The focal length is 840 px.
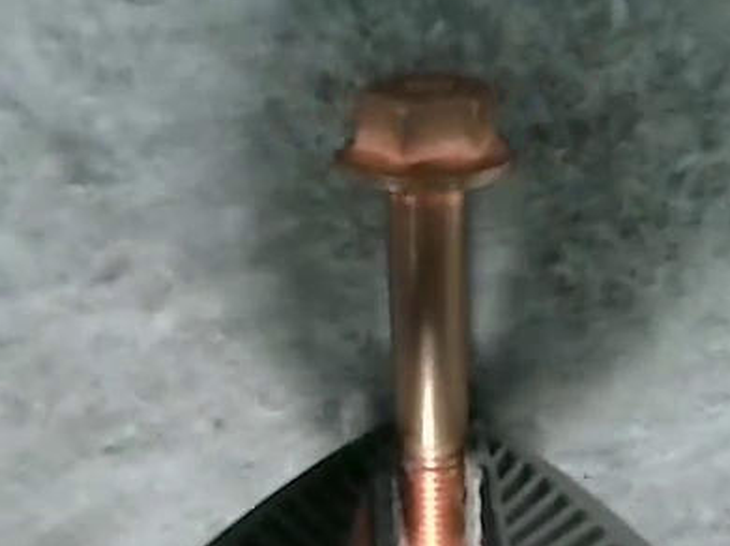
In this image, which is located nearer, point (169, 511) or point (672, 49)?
point (672, 49)

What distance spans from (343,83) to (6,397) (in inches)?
2.38

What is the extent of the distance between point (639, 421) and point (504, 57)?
0.176ft

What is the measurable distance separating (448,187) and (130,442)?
0.057 meters

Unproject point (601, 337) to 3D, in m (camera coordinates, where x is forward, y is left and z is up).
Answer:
(0.111, -0.032, -0.009)

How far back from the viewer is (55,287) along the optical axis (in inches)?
4.31

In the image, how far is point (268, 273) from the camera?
10.9 centimetres

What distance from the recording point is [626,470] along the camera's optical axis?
118 mm

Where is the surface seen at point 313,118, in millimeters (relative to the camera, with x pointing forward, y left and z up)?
(102, 6, 18)

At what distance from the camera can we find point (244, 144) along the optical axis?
0.103m

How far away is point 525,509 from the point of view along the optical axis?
10.3cm

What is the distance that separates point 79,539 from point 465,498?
2.17 inches

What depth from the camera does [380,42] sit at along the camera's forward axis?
9.9 cm

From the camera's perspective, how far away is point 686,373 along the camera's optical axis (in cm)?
11.3

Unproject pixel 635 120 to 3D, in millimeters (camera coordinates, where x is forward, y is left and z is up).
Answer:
(102, -33, 18)

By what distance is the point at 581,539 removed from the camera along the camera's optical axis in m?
0.097

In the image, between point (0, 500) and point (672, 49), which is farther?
point (0, 500)

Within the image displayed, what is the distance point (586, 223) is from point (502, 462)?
1.33 inches

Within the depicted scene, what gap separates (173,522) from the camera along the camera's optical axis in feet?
0.397

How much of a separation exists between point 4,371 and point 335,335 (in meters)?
0.043
